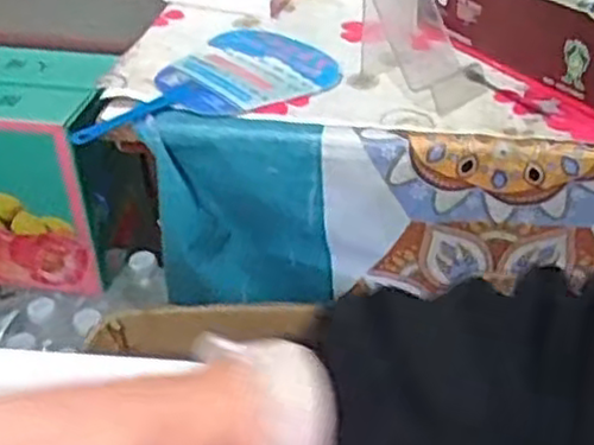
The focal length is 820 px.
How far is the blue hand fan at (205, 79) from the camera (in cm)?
77.6
